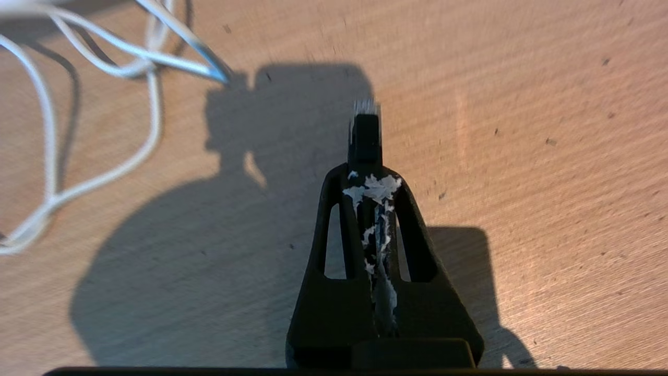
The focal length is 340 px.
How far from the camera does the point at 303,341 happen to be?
0.070 meters

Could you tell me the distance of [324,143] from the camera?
15.4cm

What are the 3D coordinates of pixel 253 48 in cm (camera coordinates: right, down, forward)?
(-3.9, -6.9, 16.0)

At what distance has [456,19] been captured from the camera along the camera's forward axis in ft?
0.523

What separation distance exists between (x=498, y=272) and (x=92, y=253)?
179 mm

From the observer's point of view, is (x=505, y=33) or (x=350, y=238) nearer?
(x=350, y=238)

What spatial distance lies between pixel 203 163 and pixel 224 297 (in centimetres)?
6.1

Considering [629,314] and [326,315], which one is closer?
[326,315]

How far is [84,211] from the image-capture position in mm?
151

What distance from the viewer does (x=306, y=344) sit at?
6.9 centimetres

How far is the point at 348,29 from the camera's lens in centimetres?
16.3

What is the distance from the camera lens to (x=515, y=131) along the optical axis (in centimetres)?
15.0

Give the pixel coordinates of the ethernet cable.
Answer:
(154, 104)

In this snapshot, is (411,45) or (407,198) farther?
(411,45)

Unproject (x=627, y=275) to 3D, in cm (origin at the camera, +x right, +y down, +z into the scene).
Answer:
(12.0, 3.4, 13.9)

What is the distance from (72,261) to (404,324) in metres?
0.152

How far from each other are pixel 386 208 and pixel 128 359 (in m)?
0.138

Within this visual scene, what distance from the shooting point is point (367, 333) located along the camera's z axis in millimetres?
71
